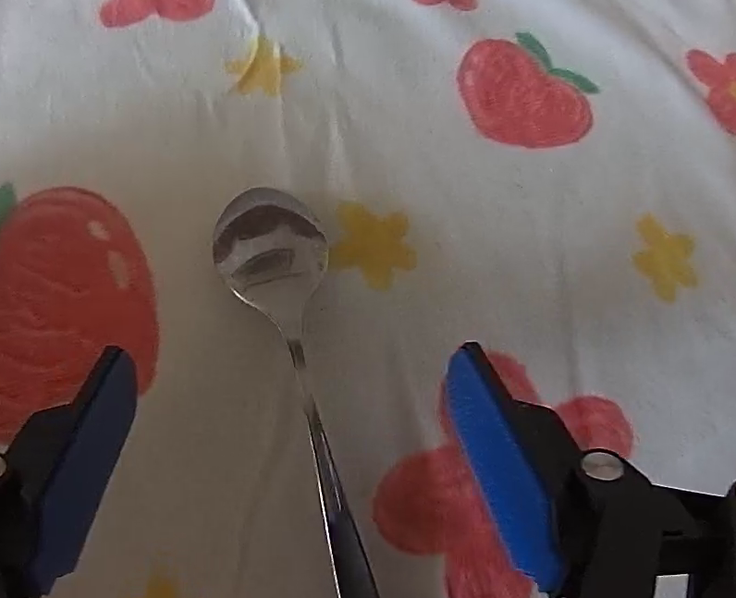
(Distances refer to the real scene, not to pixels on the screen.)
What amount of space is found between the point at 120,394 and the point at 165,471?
38 millimetres

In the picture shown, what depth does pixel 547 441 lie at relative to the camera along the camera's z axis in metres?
0.089

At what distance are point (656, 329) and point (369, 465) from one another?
0.299ft

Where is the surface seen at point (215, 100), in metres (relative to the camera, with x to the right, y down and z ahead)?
(-0.048, -0.063, 0.169)

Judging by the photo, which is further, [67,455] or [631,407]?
[631,407]

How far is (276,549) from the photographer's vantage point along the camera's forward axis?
126 millimetres

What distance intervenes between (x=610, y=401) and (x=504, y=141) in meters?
0.085

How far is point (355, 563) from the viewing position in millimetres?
126

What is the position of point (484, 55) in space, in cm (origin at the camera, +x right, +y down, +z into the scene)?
(4.3, -8.3, 18.3)

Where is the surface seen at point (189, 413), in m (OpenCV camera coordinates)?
(-0.044, 0.030, 0.135)

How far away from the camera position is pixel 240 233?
0.152 meters

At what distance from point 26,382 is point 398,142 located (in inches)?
5.07

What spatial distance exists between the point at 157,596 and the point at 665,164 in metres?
0.200

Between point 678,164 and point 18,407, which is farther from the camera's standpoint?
point 678,164

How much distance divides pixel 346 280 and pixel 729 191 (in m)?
0.142

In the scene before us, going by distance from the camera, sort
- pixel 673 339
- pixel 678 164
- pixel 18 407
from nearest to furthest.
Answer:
pixel 18 407
pixel 673 339
pixel 678 164

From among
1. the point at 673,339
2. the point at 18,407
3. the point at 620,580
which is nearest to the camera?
the point at 620,580

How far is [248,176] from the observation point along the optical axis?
6.28 inches

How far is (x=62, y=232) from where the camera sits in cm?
14.9

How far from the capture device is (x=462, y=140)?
0.170 metres

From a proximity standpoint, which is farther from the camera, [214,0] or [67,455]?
[214,0]

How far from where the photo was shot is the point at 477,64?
181mm

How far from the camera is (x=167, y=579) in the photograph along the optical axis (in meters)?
0.121
